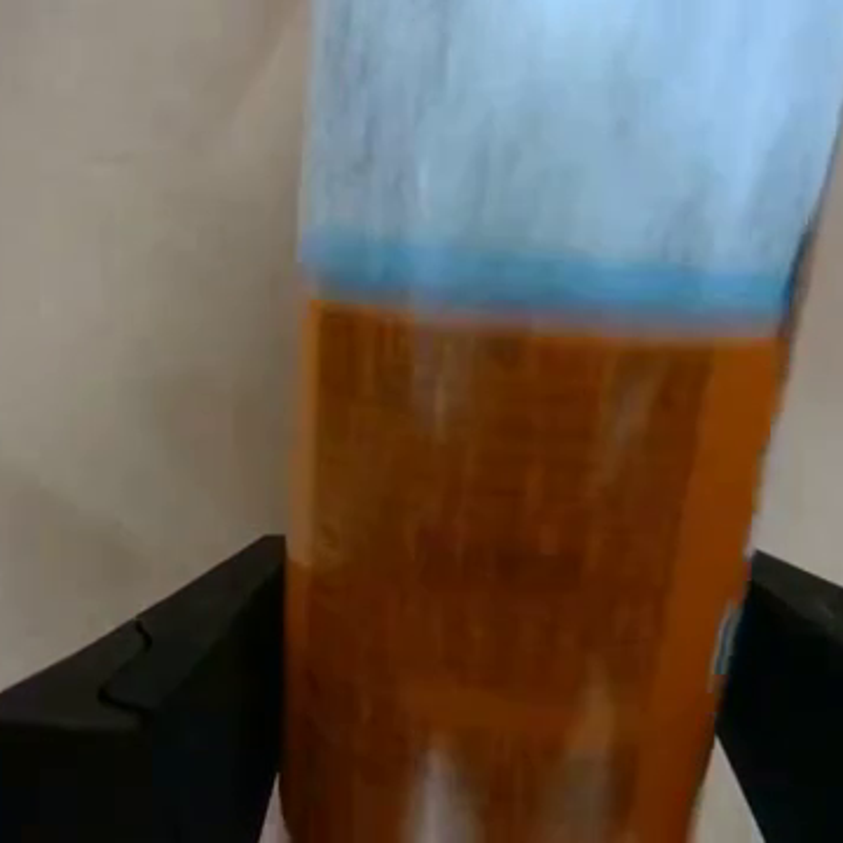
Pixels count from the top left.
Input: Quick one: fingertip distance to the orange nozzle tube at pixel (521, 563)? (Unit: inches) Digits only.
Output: 1.7
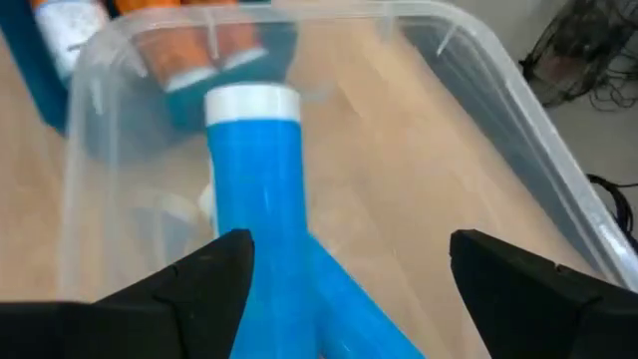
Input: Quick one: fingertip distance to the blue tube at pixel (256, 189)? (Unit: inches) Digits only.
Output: 2.0
